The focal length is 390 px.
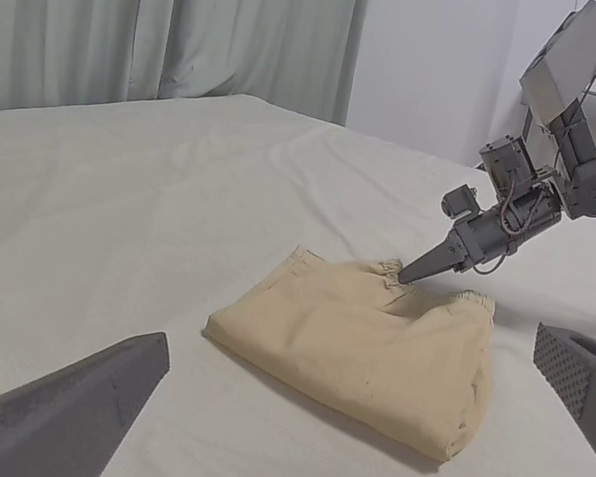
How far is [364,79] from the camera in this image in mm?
2130

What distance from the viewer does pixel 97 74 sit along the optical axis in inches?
45.73

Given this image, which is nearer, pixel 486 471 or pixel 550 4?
pixel 486 471

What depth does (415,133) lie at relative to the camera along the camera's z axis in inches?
82.83

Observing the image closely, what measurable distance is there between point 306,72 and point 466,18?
926mm

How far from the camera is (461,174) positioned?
1.09 metres

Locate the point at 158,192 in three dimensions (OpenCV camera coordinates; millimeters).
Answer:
(-242, -73, 666)

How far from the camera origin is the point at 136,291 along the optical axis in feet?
1.44

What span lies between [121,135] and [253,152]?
1.093 feet

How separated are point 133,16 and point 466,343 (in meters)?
1.33

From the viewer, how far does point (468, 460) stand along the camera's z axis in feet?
1.01

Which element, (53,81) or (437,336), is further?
(53,81)

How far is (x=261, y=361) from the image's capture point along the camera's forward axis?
1.198ft

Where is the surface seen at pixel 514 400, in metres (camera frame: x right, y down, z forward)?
(0.216, 0.178, 0.368)

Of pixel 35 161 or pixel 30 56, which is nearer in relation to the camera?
pixel 35 161

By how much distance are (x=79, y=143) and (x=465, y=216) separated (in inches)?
31.75

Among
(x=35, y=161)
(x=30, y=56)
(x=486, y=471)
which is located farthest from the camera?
(x=30, y=56)

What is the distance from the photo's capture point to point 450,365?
13.99 inches

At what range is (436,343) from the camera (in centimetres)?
38.6

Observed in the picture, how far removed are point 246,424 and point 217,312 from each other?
4.49 inches

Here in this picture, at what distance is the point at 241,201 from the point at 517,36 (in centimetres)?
240.8

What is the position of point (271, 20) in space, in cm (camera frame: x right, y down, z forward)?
(-13.8, -95.0, 155.5)

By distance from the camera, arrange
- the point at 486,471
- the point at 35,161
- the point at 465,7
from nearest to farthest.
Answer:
the point at 486,471 < the point at 35,161 < the point at 465,7
